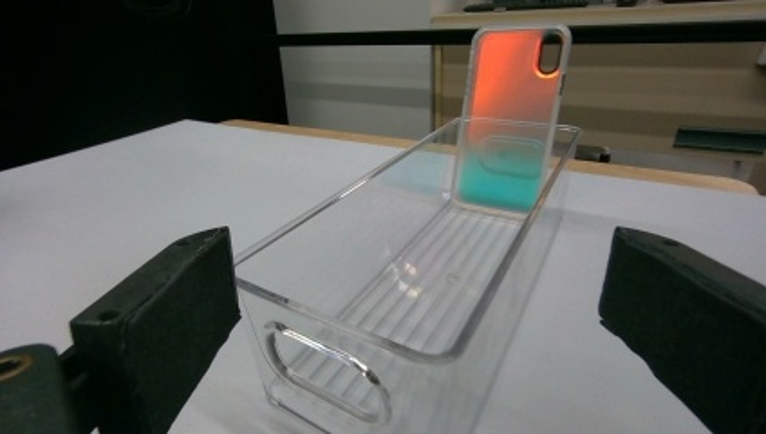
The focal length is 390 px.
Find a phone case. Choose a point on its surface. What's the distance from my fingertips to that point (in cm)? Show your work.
Where the fingertips would meet: pixel (412, 239), depth ~ 11.2 cm
Phone case: pixel (519, 55), depth ~ 30.4 cm
Forward = object depth - fingertip depth = 30.4 - 11.2 = 19.2 cm
Right of the fingertips ~ 9.8 cm
Down from the fingertips ~ -13.2 cm
Distance = sqrt(forward**2 + right**2 + down**2) = sqrt(19.2**2 + 9.8**2 + (-13.2)**2) = 25.3 cm
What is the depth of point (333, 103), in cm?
179.6
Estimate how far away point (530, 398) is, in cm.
17.7
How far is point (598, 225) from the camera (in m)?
0.308
